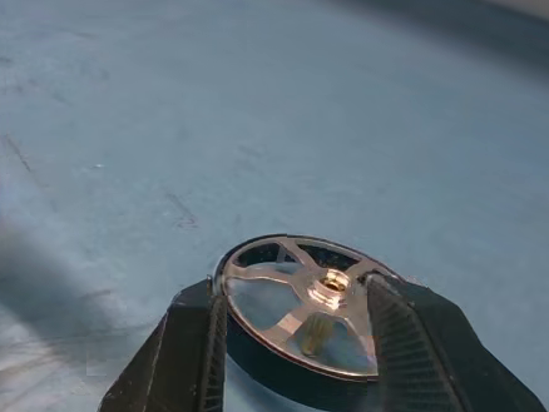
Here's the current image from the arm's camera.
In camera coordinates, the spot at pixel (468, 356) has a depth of 2.8 inches.
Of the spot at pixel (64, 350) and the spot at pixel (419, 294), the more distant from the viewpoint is the spot at pixel (64, 350).
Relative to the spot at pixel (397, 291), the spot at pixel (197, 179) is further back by 7.4 inches.
